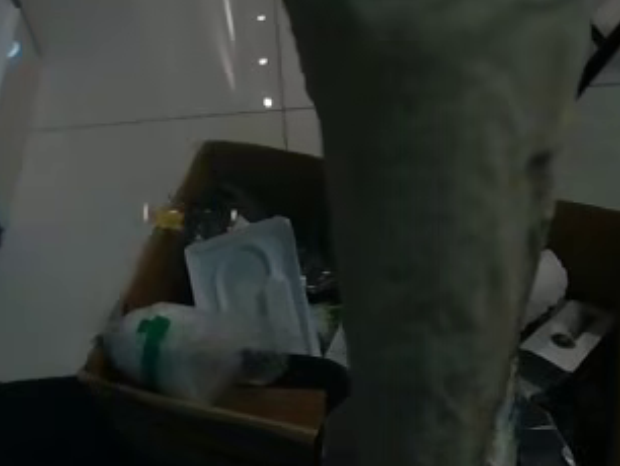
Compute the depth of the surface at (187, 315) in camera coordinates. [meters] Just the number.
0.610
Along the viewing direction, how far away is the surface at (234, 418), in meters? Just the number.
0.569
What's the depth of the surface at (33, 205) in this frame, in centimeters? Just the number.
95.8
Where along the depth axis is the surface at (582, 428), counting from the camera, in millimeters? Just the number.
629
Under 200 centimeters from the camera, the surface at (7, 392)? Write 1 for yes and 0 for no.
1
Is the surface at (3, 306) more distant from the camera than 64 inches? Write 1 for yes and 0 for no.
0
